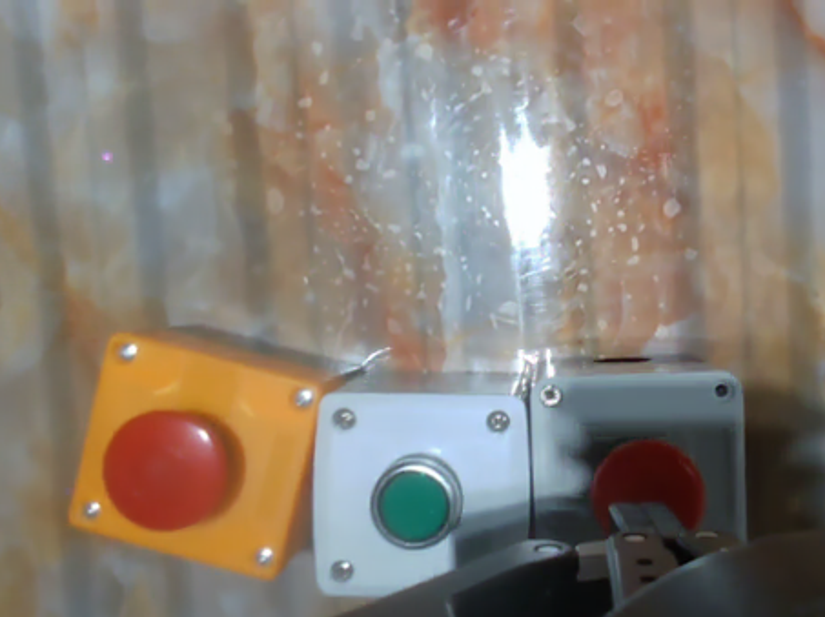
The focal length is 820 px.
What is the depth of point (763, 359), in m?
0.346
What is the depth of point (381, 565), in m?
0.281
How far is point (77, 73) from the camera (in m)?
0.351
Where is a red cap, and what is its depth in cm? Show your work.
Pixel: (166, 461)
Opposite edges: (104, 471), (228, 471)
Size in pixels = 228 - 104 = 124 px
Real size ≈ 3.9 cm
Distance = focal length · real size / size in pixels = 820 · 3.9 / 124 = 25.8 cm
